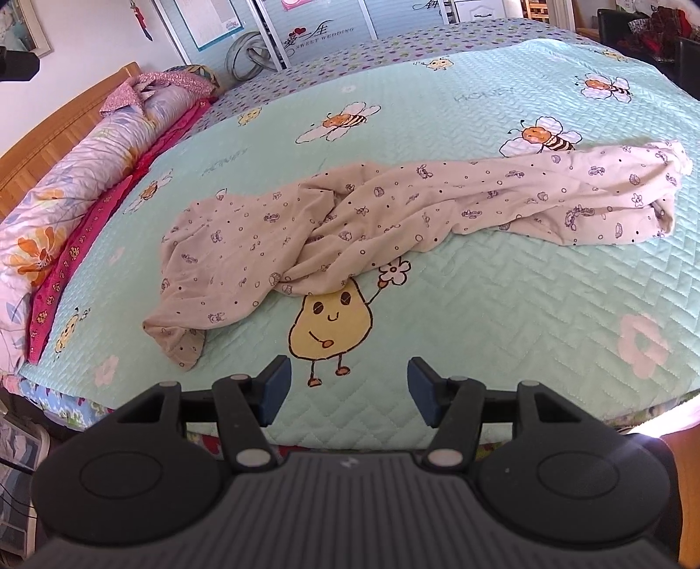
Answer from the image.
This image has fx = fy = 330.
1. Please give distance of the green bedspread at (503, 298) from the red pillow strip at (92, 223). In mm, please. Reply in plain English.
1021 mm or so.
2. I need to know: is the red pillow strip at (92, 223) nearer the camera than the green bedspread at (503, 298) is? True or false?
False.
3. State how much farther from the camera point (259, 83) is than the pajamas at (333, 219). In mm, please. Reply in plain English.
That's about 958 mm.
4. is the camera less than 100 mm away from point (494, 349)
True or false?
False.
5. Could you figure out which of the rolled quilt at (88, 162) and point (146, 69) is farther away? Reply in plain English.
Point (146, 69) is further away.
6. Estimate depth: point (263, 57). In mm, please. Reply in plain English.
Point (263, 57) sits about 1952 mm away.
